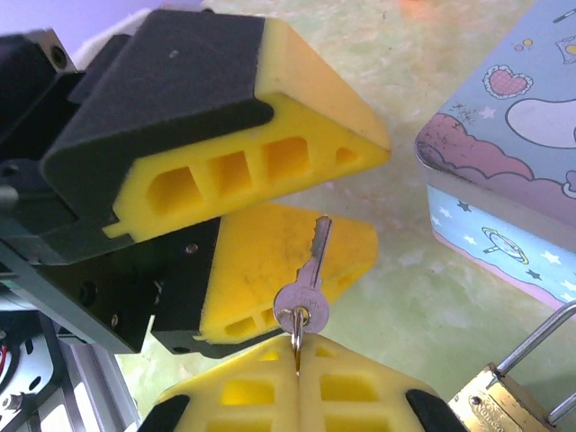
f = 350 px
**Please identify which of the point at (155, 160) and the point at (546, 95) is nearest the camera.
(A) the point at (155, 160) (B) the point at (546, 95)**
A

**How much distance separates the camera from the point at (140, 248)?
(A) 5.8 centimeters (B) 11.6 centimeters**
B

**I want the one farther from the camera, the point at (531, 253) or the point at (522, 326).
(A) the point at (522, 326) (B) the point at (531, 253)**
A

